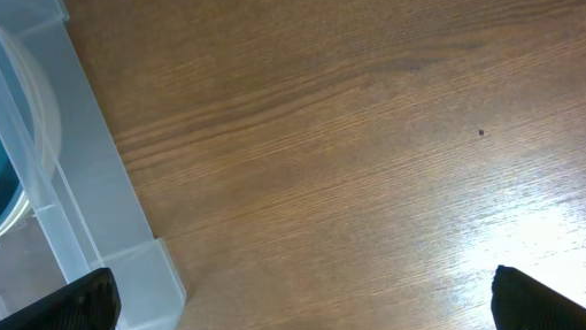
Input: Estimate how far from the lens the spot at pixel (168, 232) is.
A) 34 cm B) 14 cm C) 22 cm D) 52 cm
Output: A) 34 cm
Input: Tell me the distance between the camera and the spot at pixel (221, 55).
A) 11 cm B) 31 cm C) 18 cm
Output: B) 31 cm
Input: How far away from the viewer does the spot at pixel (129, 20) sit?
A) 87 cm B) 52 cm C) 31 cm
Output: C) 31 cm
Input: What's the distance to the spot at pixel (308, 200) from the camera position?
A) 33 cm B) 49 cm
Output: A) 33 cm
